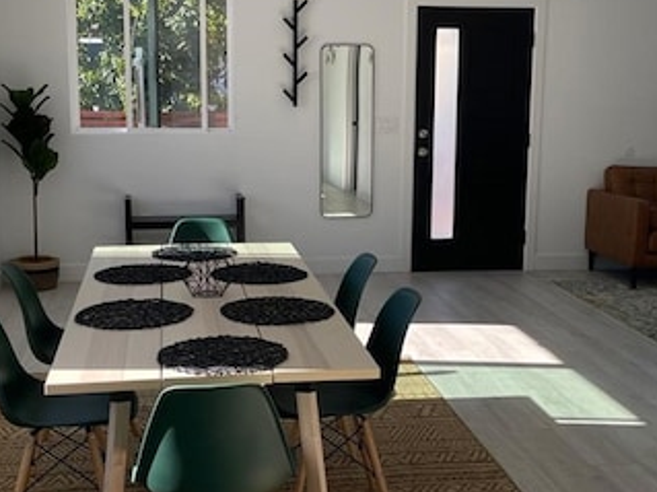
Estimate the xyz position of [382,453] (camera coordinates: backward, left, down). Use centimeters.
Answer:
(-410, -22, 86)

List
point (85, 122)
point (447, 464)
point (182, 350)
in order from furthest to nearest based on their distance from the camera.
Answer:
1. point (85, 122)
2. point (447, 464)
3. point (182, 350)

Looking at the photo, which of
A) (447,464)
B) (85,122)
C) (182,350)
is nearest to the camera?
(182,350)

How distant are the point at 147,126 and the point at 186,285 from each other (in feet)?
12.3

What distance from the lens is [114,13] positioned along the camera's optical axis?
717 centimetres

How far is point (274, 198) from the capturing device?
24.8ft

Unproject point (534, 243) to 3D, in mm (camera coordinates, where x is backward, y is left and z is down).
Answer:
(-7920, -1644, -17)

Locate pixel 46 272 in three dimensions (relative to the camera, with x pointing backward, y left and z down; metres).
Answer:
(-6.96, 1.97, 0.19)

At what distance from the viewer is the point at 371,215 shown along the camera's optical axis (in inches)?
305

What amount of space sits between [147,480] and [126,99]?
5069mm

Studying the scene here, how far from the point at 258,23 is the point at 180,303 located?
4210 millimetres

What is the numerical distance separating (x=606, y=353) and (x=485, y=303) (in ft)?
4.31

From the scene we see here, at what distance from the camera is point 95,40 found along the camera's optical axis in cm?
719

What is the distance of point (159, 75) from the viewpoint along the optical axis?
24.0ft

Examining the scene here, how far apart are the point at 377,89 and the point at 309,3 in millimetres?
822

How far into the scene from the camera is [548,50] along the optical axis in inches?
301

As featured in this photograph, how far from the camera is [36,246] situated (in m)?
7.21

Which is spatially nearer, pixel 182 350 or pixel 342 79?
pixel 182 350

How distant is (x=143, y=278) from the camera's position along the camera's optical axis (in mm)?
3909

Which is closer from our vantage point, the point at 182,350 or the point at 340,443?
the point at 182,350

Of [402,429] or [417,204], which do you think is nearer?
[402,429]

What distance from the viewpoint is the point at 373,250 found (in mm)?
7814

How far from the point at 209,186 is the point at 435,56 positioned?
199 centimetres
